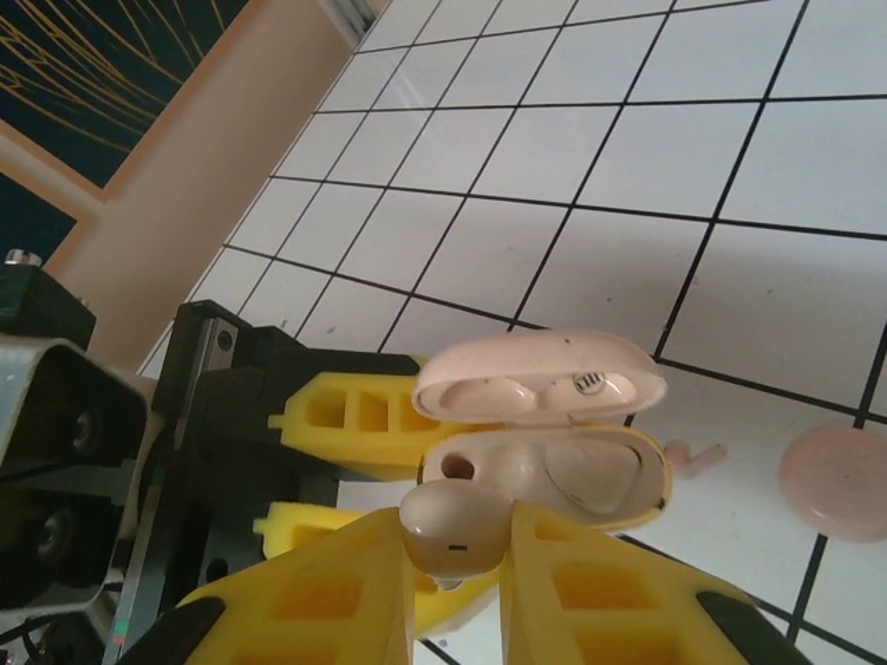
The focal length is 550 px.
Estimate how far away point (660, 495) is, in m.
0.113
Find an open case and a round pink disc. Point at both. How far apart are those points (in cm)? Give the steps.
Open case: pixel (555, 473), depth ≈ 11.3 cm
Round pink disc: pixel (839, 478), depth ≈ 23.3 cm
Difference in the image plane ≈ 15.1 cm
Depth difference = 23.3 - 11.3 = 12.0 cm
Total distance = sqrt(difference in the image plane^2 + depth difference^2) = sqrt(15.1^2 + 12.0^2) = 19.3 cm
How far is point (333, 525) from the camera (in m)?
0.124
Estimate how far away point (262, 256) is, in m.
0.576
